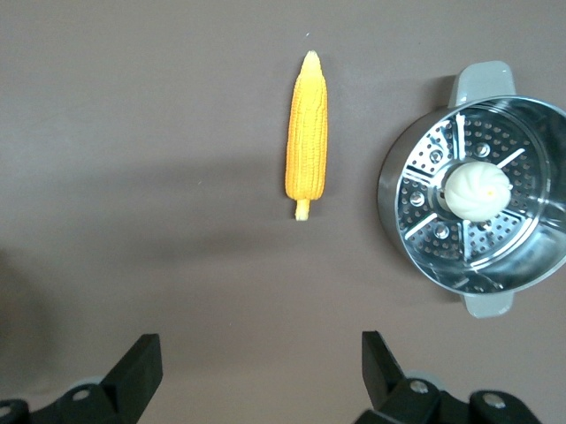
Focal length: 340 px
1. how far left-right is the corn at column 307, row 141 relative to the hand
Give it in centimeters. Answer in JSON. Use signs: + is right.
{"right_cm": 4.0}
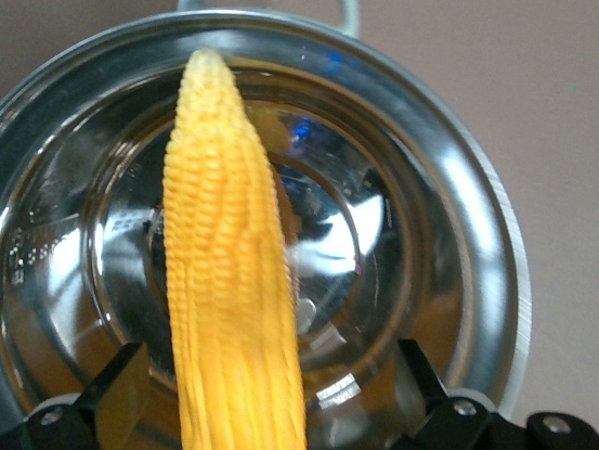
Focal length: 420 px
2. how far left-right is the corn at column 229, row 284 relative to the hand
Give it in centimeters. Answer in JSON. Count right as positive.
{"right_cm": -1.5}
